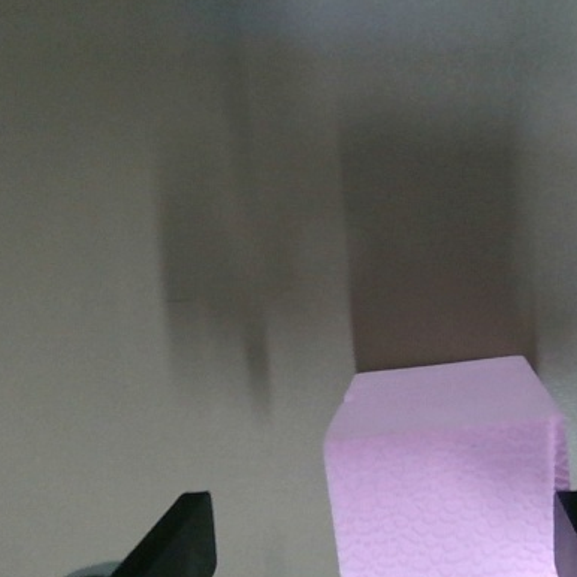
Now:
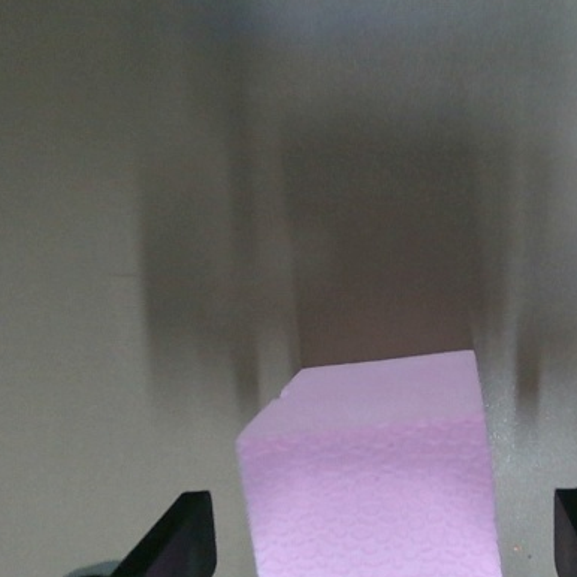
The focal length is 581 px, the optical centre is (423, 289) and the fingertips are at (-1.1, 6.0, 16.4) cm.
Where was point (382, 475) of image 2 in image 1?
[464, 475]
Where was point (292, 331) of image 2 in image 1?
[345, 334]
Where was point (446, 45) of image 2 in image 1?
[464, 46]
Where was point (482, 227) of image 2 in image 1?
[516, 227]
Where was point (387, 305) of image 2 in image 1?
[432, 306]
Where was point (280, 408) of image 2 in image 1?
[354, 411]
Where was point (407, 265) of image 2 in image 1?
[447, 266]
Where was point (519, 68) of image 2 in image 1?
[540, 70]
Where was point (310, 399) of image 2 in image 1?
[381, 403]
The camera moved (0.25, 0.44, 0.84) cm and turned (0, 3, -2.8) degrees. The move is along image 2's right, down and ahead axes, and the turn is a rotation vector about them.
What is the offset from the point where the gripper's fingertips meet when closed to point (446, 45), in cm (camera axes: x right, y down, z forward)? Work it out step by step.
Match in image 1: (464, 46)
Lens distortion: small
Corrected for the turn = (464, 46) rotated by (0, -3, 2.8) degrees = (445, 48)
Disparity in y = 48 − 45 = 3 px, too small to triangulate
Depth by eye ≈ 17.8 cm
Right of the camera = (x − centre x) × depth / focal length = (446 − 423) × 17.8 / 581 = 0.7 cm
Down from the camera = (y − centre y) × depth / focal length = (45 − 289) × 17.8 / 581 = -7.5 cm
Offset = (right, down, depth) − fingertips = (0.7, -7.5, 17.8) − (-1.1, 6.0, 16.4) = (1.8, -13.5, 1.4) cm
Between the fingers? no
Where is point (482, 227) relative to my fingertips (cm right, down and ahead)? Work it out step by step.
Match in image 1: (516, 227)
Lens distortion: small
Corrected for the turn = (516, 227) rotated by (0, -3, 2.8) degrees = (488, 231)
Disparity in x = 488 − 482 = 6 px, too small to triangulate
Depth by eye ≈ 18.6 cm
Right of the camera = (x − centre x) × depth / focal length = (482 − 423) × 18.6 / 581 = 1.9 cm
Down from the camera = (y − centre y) × depth / focal length = (227 − 289) × 18.6 / 581 = -2.0 cm
Offset = (right, down, depth) − fingertips = (1.9, -2.0, 18.6) − (-1.1, 6.0, 16.4) = (3.0, -8.0, 2.2) cm
Between the fingers? no
